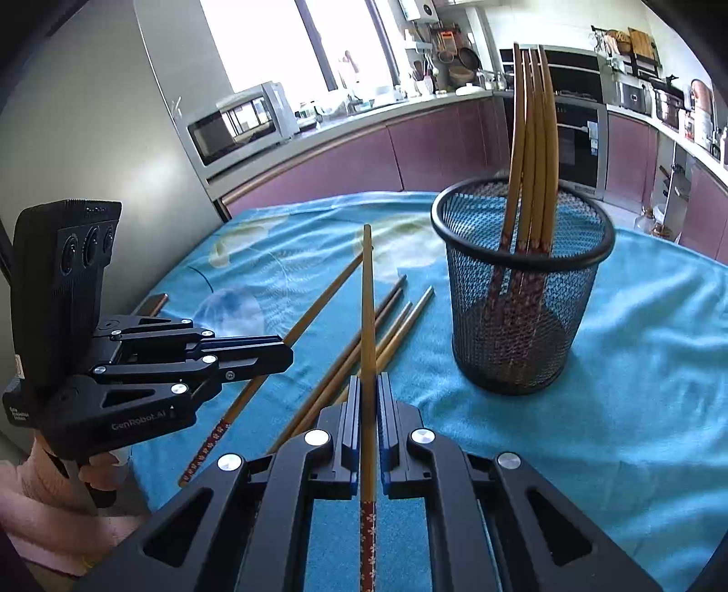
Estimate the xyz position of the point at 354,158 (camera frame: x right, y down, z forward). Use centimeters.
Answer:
(-4.0, -56.8, 89.8)

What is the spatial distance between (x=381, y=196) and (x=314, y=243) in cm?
11.7

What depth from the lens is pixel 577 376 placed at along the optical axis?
0.14m

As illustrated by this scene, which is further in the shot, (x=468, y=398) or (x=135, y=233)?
(x=135, y=233)

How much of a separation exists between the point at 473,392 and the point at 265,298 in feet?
0.74

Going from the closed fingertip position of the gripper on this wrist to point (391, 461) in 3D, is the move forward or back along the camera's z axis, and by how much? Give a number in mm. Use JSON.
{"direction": "back", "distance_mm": 56}

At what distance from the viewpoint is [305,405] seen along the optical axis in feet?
0.58

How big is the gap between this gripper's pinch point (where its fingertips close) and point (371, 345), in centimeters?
2.2

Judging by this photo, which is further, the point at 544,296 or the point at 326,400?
the point at 326,400

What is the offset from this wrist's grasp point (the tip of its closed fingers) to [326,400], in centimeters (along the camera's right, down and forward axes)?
(-2.7, 1.9, 4.6)

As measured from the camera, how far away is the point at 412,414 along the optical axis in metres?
0.09

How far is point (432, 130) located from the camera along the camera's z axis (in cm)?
116.5

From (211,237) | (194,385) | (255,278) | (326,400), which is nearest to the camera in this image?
(194,385)

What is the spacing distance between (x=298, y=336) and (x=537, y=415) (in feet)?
0.49

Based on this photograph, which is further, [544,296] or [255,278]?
[255,278]

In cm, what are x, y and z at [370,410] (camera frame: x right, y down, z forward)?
(0.2, 3.9, 11.0)

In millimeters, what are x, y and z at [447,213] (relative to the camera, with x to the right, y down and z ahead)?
(42, -52, 132)

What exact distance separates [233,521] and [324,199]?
448mm

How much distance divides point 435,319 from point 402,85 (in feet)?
7.80

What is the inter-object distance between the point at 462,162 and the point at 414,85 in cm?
90.5

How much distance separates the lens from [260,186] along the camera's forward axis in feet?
2.27

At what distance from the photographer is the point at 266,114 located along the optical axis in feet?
2.41

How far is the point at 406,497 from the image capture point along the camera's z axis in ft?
0.22

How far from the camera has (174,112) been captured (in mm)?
671

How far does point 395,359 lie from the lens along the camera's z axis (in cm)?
19.0

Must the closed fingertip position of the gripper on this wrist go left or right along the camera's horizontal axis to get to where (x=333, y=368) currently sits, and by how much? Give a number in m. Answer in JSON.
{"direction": "left", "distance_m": 0.024}

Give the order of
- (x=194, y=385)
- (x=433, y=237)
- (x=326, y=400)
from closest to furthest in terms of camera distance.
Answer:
(x=194, y=385) < (x=326, y=400) < (x=433, y=237)
